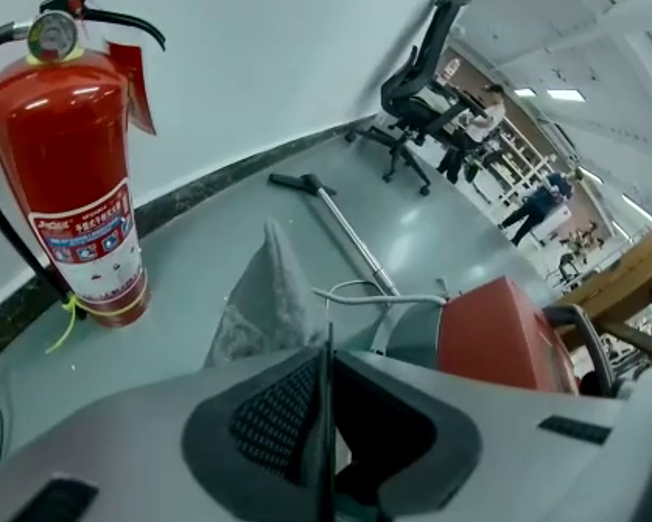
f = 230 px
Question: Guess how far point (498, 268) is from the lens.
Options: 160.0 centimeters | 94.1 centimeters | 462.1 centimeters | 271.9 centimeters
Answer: 160.0 centimeters

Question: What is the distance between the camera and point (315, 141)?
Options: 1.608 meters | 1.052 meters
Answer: 1.052 meters

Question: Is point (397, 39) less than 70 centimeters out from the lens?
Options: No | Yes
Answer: No

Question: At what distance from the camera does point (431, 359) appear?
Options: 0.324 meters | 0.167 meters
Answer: 0.167 meters

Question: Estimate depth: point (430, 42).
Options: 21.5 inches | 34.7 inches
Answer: 34.7 inches

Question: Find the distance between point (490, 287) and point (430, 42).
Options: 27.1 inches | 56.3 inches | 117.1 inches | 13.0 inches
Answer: 56.3 inches

